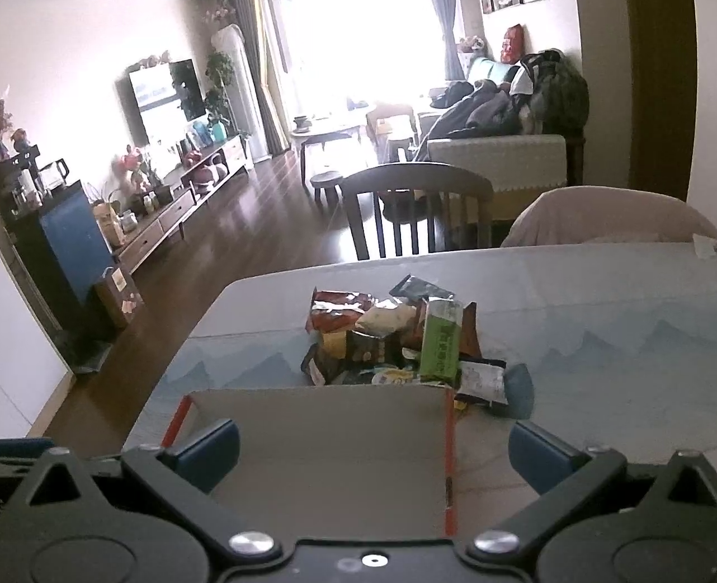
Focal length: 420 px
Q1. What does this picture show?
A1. It shows a gripper's view of a table holding an open box and a heap of small wrapped packets, with a bright living room behind.

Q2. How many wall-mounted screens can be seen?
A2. One

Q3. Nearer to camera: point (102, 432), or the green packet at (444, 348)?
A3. green packet at (444, 348)

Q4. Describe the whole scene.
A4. A gripper's dark jaws reach over a pale table with a mountain pattern, where an open box sits in front of a pile of packaged items. Beyond the table are chairs and a living room with a dark wooden floor, a wall-mounted screen and a long low cabinet. Bright light comes in through a window at the back, and clothes and bags are heaped on a seat to the right.

